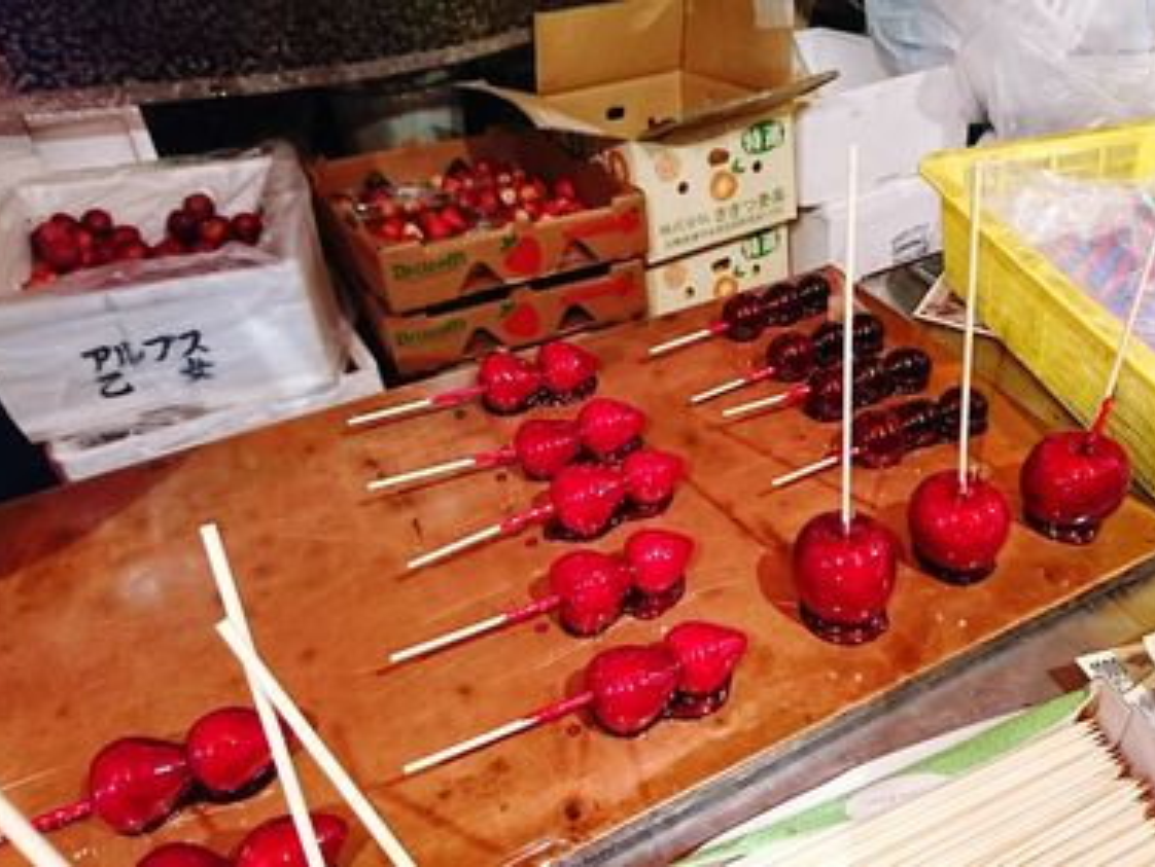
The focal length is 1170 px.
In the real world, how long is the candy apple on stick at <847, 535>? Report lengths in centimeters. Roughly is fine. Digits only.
25
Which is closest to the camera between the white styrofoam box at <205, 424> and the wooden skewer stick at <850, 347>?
wooden skewer stick
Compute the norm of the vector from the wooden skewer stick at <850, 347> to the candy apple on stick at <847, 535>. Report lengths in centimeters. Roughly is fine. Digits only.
10
